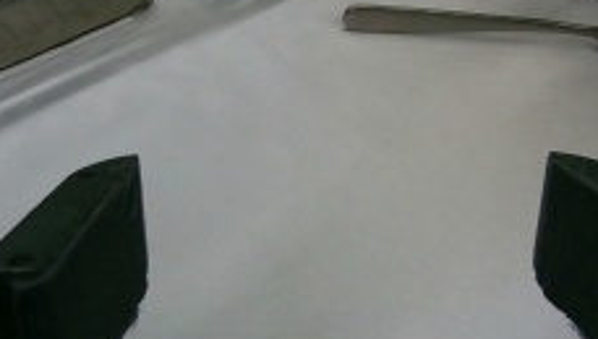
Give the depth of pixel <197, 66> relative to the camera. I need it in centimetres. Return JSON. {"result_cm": 23.0}
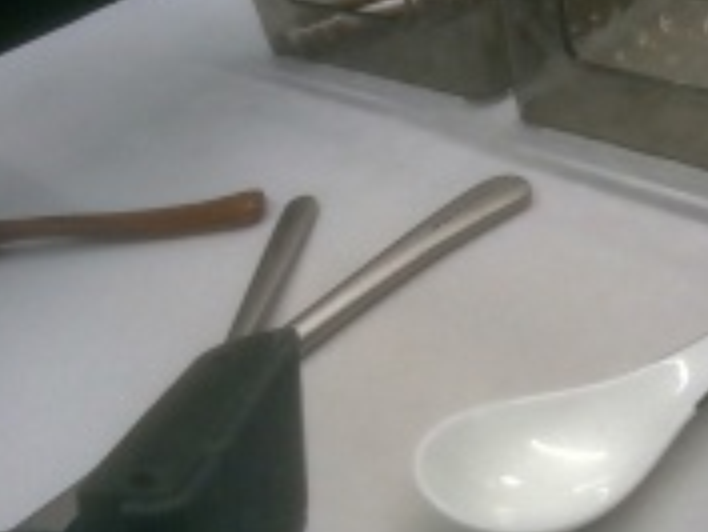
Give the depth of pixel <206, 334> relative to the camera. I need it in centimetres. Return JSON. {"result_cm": 28.7}
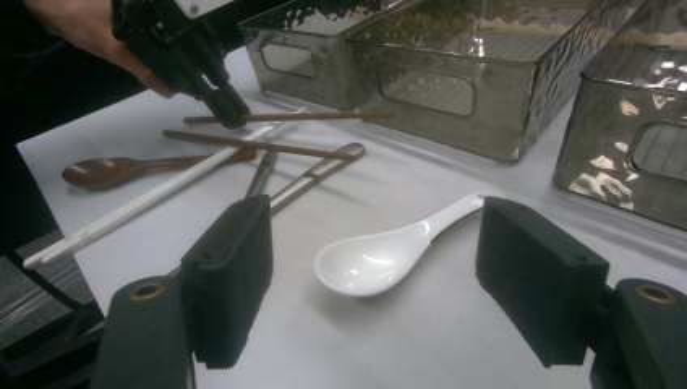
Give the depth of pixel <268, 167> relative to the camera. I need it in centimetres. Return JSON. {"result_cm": 30.0}
